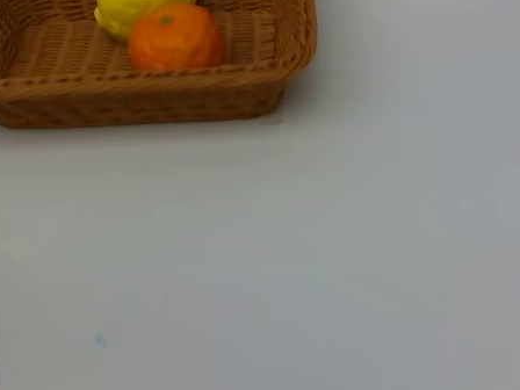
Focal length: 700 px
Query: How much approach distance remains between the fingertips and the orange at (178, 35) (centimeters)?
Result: About 43.5 cm.
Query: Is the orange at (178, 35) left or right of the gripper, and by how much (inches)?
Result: About 2.3 in to the left.
